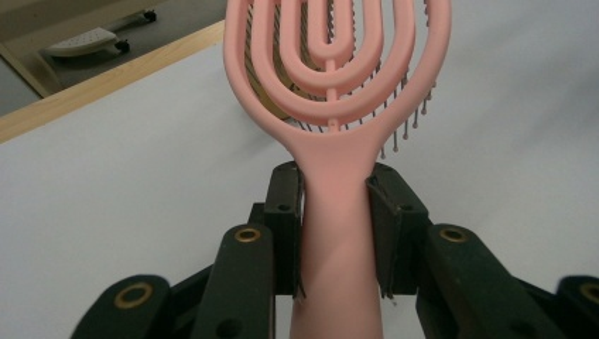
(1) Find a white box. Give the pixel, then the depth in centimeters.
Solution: Not in frame
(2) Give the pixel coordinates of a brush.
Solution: 332,141
